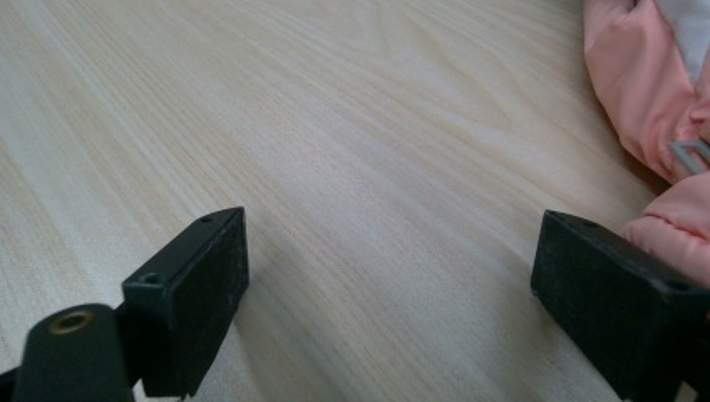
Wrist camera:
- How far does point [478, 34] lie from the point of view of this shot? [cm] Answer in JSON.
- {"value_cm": 15.5}
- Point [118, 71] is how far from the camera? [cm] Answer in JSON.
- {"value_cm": 14.4}
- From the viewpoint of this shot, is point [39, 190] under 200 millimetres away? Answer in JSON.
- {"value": true}
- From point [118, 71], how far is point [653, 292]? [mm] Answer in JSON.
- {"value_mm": 179}
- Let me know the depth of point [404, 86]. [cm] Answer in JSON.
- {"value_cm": 13.9}
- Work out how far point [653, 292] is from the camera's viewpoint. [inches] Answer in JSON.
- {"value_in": 2.2}
